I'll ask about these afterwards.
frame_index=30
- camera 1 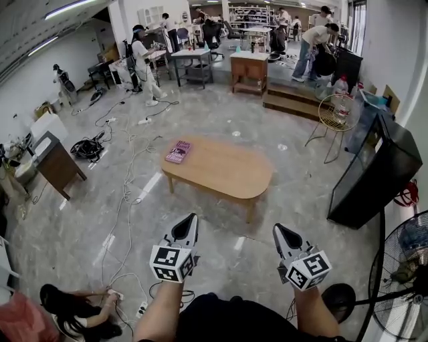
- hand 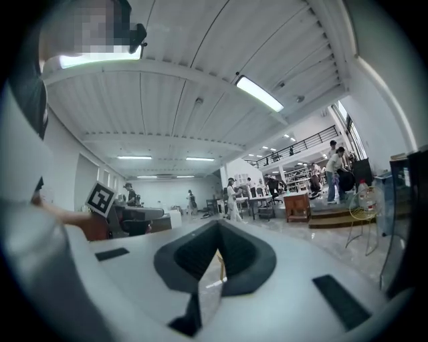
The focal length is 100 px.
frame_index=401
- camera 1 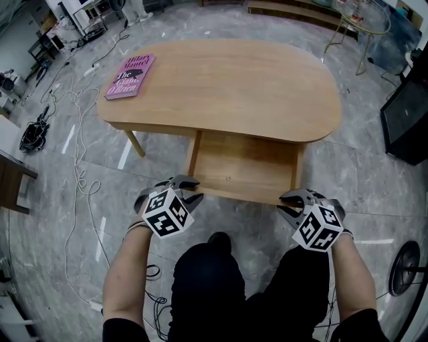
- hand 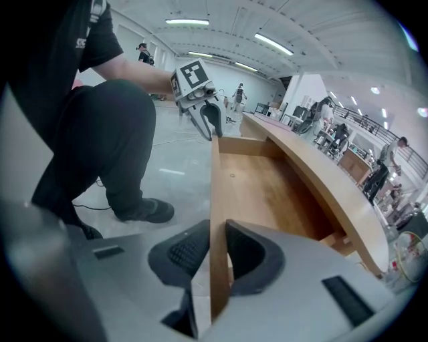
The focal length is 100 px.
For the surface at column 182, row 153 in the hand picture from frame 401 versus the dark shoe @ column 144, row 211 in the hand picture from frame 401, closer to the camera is the dark shoe @ column 144, row 211 in the hand picture from frame 401.
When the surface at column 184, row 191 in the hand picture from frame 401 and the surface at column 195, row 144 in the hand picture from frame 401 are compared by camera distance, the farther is the surface at column 195, row 144 in the hand picture from frame 401.
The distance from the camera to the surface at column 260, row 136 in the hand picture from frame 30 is 3.4 metres.
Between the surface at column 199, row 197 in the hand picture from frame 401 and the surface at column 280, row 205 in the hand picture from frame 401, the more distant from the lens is the surface at column 199, row 197 in the hand picture from frame 401.
